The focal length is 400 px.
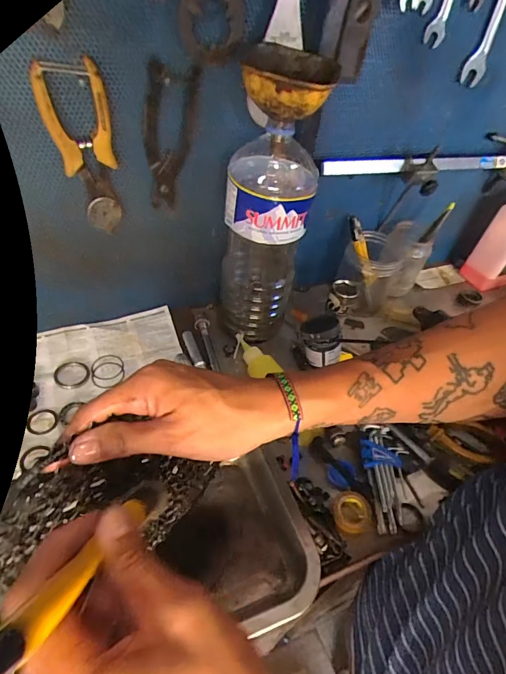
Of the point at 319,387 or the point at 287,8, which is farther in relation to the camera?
the point at 287,8

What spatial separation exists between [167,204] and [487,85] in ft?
1.648

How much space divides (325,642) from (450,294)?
1000 millimetres

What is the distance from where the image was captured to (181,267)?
56.4 cm

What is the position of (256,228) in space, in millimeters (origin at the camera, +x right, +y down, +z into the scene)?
(4, -124, 455)

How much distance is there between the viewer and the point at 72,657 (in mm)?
156

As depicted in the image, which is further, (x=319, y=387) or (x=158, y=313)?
(x=158, y=313)

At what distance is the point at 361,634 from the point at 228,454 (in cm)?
35.1

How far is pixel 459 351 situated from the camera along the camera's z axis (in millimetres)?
283

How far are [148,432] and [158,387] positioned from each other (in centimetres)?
2.9

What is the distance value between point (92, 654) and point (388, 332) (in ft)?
1.972

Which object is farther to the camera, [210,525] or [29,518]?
[210,525]

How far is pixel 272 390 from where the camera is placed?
0.897ft

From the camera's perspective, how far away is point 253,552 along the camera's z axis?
0.392m

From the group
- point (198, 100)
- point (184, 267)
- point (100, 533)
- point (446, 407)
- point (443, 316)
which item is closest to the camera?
point (100, 533)

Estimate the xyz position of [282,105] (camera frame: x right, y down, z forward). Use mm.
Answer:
(28, -216, 369)

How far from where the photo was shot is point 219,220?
0.530 metres

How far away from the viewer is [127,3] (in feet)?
1.156

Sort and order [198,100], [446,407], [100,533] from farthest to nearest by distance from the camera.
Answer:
[198,100]
[446,407]
[100,533]

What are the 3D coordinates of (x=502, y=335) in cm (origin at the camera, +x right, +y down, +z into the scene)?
(17.9, -0.1, 28.3)

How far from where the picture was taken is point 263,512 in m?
0.414

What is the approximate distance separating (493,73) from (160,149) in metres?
0.499

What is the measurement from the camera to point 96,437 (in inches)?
9.93
